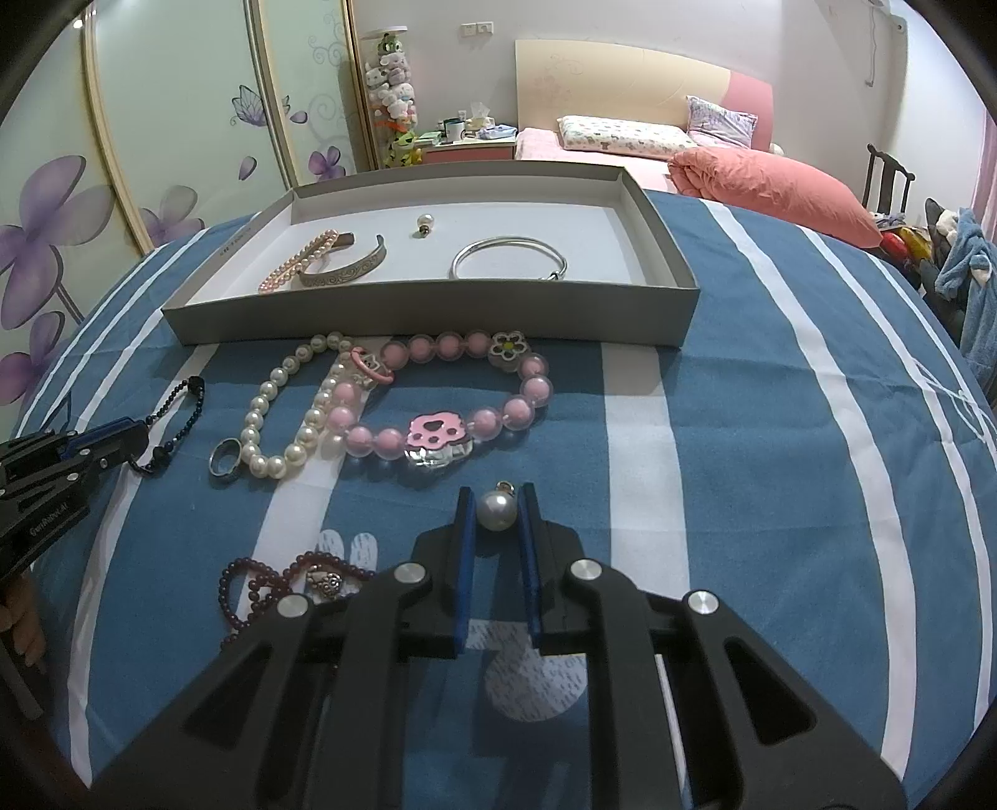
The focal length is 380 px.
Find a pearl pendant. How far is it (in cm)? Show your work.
Position in the image: (496, 510)
Opposite edges: (493, 489), (500, 531)
Span in the image = √((500 − 493)² + (531 − 489)²) = 43 px
Actual span ≈ 1.4 cm
Depth = focal length × actual span ÷ span in the image = 380 × 1.4 ÷ 43 = 12.4 cm
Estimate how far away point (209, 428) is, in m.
0.159
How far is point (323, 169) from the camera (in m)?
1.435
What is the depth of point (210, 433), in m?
0.157
